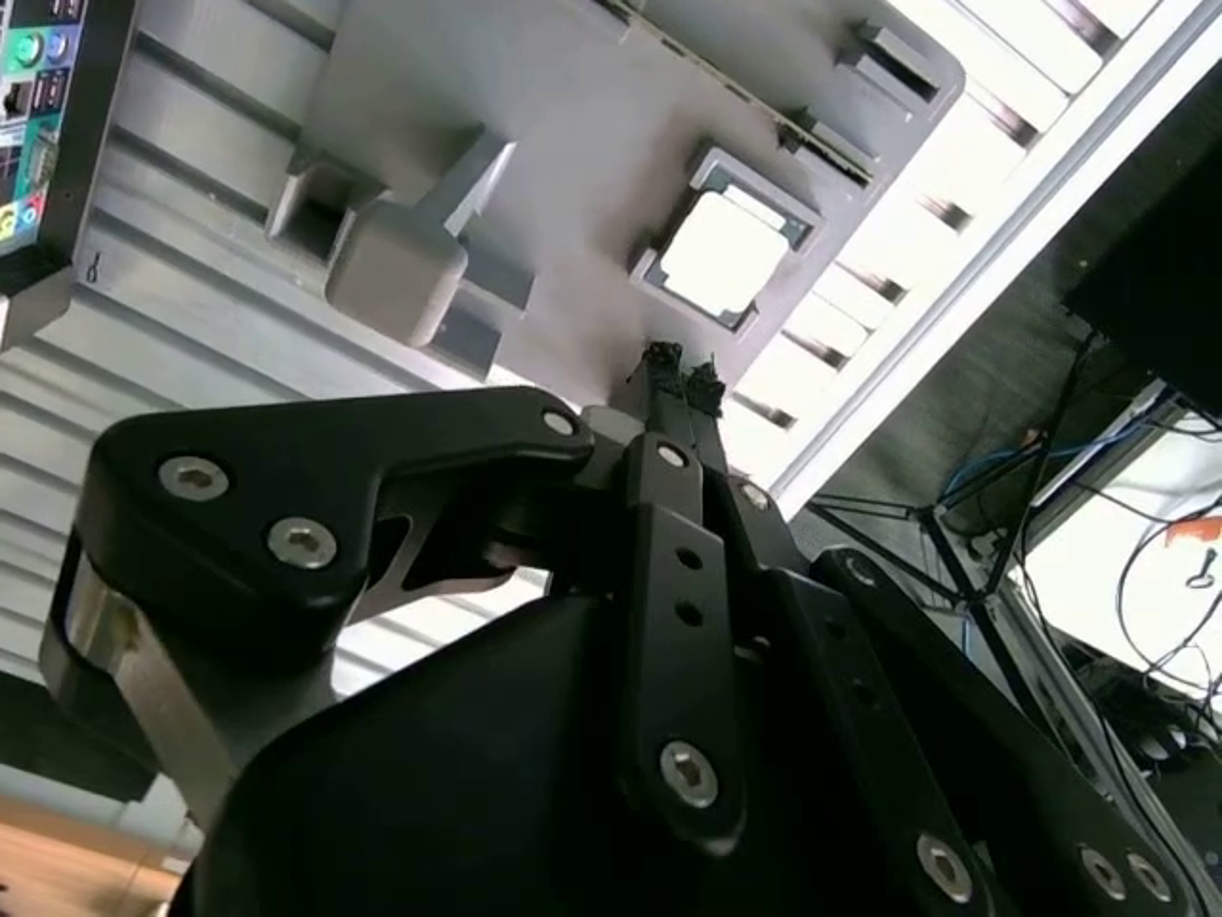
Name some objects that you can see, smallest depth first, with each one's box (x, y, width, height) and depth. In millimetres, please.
1. black framed monitor: [0, 0, 137, 350]; 275 mm
2. gray plastic board: [304, 0, 658, 401]; 299 mm
3. white square block: [661, 191, 128, 128]; 313 mm

